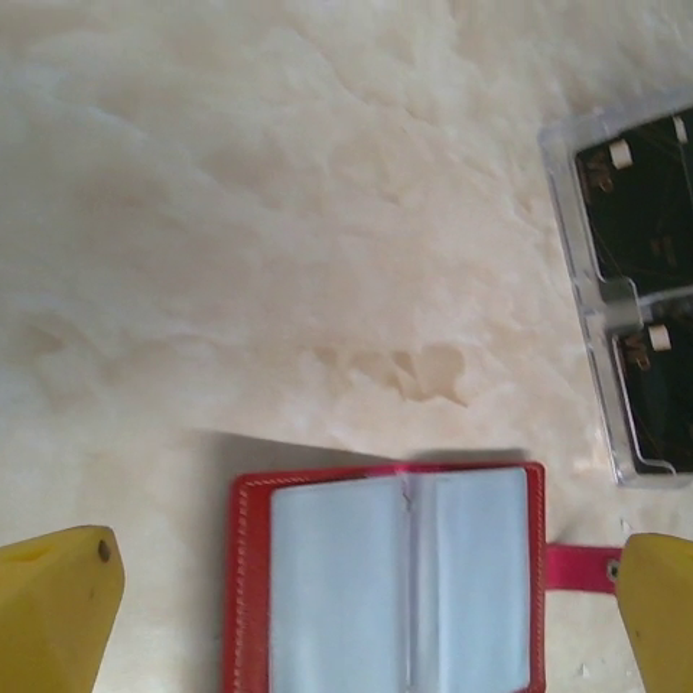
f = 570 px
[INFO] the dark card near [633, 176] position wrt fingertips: 13.5cm to the right, 2.5cm up and 23.2cm forward
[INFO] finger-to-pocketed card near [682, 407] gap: 25.9cm
